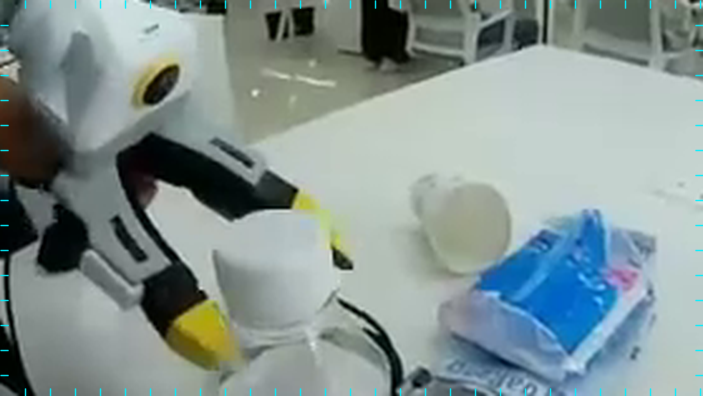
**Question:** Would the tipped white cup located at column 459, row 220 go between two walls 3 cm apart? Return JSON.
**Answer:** {"value": false}

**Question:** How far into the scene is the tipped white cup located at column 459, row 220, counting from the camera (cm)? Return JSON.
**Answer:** {"value_cm": 40}

